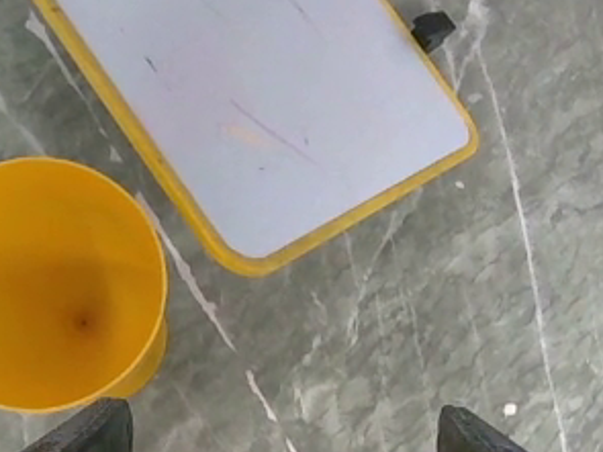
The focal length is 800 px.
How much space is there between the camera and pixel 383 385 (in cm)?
43.3

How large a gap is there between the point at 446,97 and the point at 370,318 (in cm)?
12.7

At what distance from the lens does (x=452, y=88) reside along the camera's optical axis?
482 millimetres

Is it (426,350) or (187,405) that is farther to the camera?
(426,350)

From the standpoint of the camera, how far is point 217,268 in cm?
43.3

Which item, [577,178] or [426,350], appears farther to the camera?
[577,178]

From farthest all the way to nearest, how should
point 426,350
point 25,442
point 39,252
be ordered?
point 426,350 → point 25,442 → point 39,252

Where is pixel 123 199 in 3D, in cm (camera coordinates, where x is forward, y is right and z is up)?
(27.2, -6.0, 0.8)

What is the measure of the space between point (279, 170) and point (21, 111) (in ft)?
0.586

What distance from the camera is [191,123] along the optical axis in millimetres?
319

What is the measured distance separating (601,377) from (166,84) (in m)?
0.298

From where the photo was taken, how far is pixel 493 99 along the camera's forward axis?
485 millimetres

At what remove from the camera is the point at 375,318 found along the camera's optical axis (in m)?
0.441

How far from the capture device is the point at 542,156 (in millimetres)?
481

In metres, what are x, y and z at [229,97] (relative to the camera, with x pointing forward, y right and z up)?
(0.340, -0.030, 0.053)

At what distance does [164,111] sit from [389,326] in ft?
0.627

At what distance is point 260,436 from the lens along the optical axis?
416 mm

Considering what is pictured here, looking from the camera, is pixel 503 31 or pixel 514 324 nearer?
pixel 514 324

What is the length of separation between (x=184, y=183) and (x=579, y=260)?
0.881 ft

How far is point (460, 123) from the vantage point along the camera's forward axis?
0.443 m

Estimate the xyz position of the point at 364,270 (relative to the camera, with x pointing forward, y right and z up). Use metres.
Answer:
(0.447, 0.035, -0.026)

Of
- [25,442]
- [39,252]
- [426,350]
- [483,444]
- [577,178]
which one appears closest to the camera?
[483,444]

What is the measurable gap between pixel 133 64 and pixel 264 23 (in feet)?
0.283
